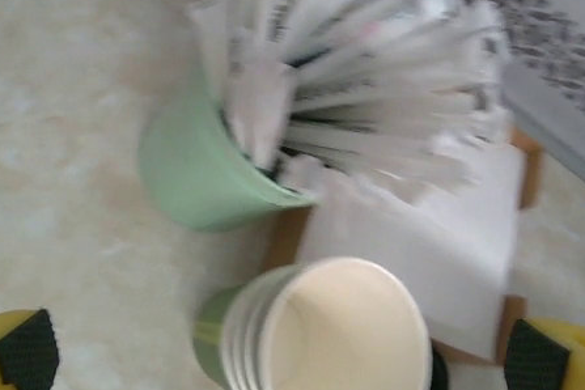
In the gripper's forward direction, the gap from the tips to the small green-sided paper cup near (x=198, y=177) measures 17.6 centimeters.
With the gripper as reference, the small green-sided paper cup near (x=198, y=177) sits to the left.
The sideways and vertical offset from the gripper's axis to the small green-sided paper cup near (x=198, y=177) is 4.5 centimeters to the left and 6.3 centimeters down.
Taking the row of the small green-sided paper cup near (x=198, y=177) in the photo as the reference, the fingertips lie below it.
